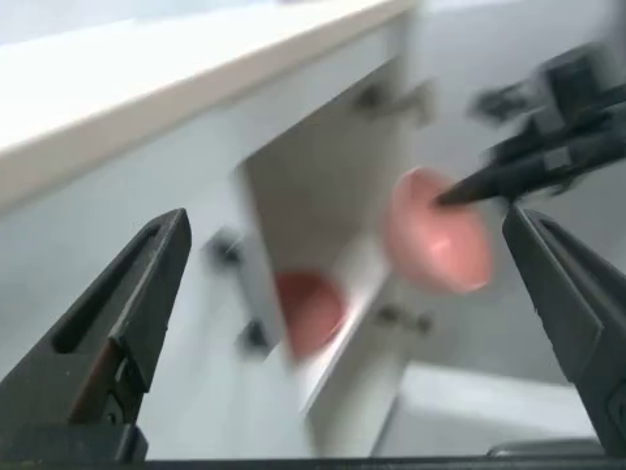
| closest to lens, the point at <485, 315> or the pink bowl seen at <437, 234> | the pink bowl seen at <437, 234> |
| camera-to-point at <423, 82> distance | 59.0 centimeters |
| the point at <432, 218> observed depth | 51.7 centimeters |
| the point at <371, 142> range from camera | 66.7 centimeters |
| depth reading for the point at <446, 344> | 82.5 centimeters |
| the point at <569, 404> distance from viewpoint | 90.1 centimeters |
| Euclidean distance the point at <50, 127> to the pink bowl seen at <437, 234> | 43.6 centimeters |
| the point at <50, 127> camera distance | 15.9 centimeters |
